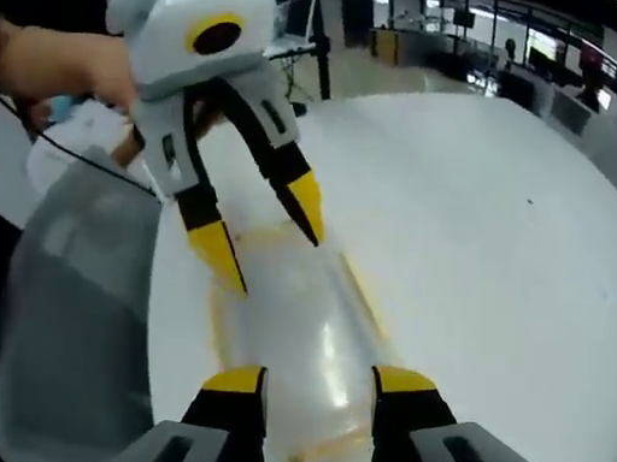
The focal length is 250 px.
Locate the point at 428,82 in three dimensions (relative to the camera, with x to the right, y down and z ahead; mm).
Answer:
(1762, -2271, 3060)

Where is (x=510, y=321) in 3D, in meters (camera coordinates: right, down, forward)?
(0.216, 0.094, 0.197)

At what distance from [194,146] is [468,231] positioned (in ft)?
1.032

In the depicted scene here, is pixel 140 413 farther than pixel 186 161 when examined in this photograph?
Yes

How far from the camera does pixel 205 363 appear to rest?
0.212 metres

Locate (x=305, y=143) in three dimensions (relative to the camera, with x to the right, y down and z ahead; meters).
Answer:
(-0.006, -0.163, 0.459)

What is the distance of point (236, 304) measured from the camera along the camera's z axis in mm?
254

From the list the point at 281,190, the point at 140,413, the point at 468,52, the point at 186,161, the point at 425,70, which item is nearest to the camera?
the point at 186,161

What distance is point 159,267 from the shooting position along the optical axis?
0.300 metres

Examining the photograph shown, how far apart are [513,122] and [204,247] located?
34.10 inches

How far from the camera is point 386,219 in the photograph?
0.311 metres

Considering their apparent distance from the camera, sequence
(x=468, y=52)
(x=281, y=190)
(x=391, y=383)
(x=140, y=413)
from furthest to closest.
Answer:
(x=468, y=52) → (x=140, y=413) → (x=281, y=190) → (x=391, y=383)

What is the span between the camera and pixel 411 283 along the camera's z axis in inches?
9.74

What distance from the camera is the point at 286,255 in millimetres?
289

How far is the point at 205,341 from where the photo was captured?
0.750ft

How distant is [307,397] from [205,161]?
0.444 m

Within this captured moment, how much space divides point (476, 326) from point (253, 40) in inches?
11.65

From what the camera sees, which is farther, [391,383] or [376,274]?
[376,274]

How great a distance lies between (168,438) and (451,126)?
647 mm

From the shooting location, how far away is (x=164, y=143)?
0.122 m

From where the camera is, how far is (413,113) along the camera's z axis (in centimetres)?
53.5

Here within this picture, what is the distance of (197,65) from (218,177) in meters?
0.331

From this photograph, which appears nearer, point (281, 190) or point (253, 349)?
point (281, 190)
